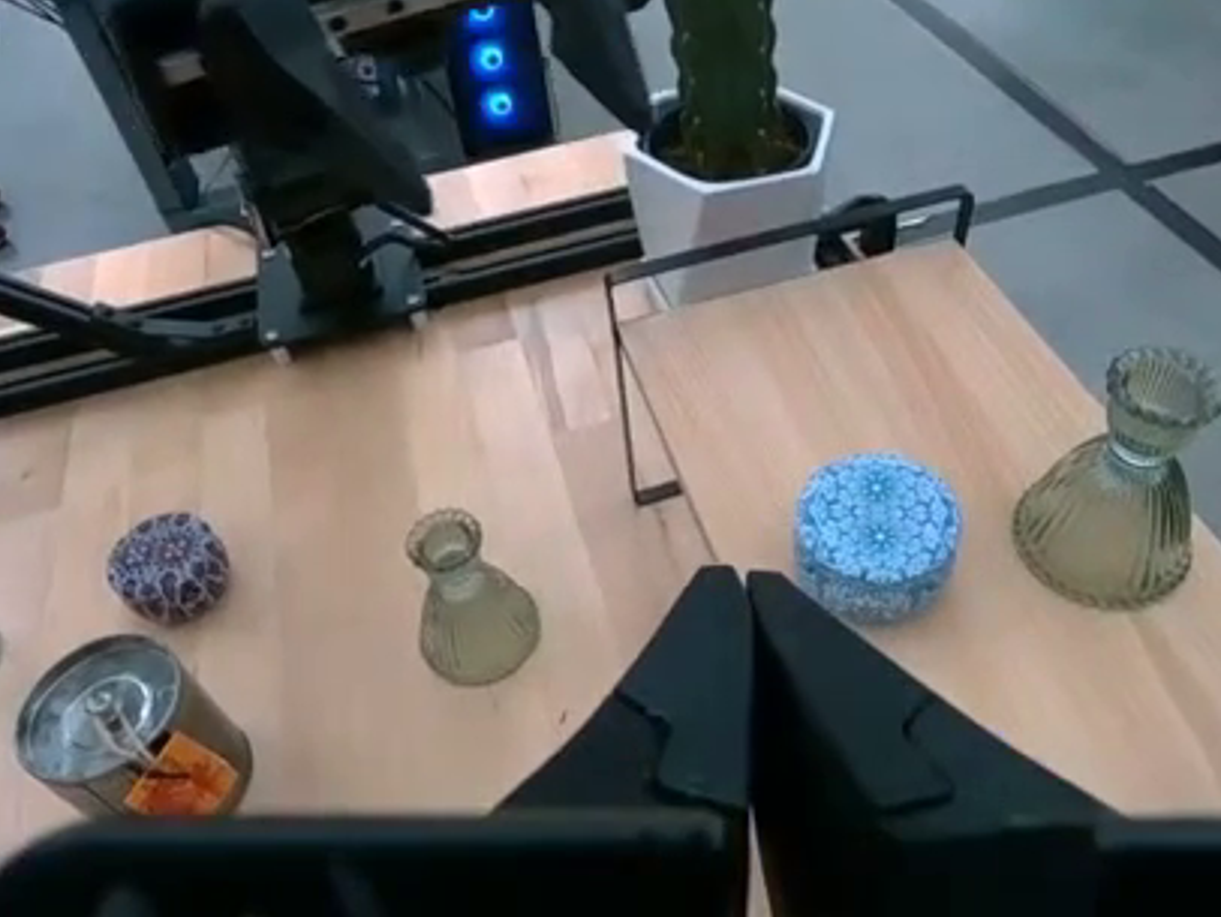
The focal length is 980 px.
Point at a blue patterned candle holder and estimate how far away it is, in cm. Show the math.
Position in the image: (879, 515)
Edges: (878, 455), (878, 623)
Apparent span = 623 - 455 = 168 px
Physical span ≈ 6.6 cm
Depth = focal length · physical span / apparent span = 980 · 6.6 / 168 = 38.5 cm
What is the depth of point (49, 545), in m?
0.632
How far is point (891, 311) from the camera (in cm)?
50.4
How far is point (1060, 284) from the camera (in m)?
1.977
